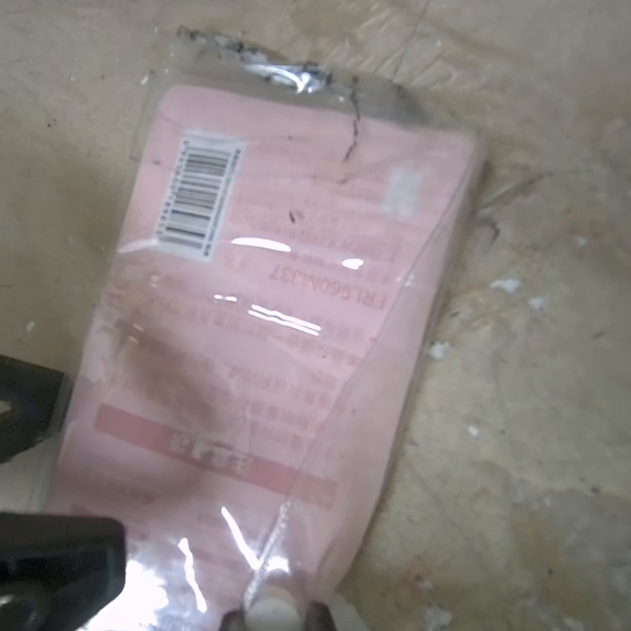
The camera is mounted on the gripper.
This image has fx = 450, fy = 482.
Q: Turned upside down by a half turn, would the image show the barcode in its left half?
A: no
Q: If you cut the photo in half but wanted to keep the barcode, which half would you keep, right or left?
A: left
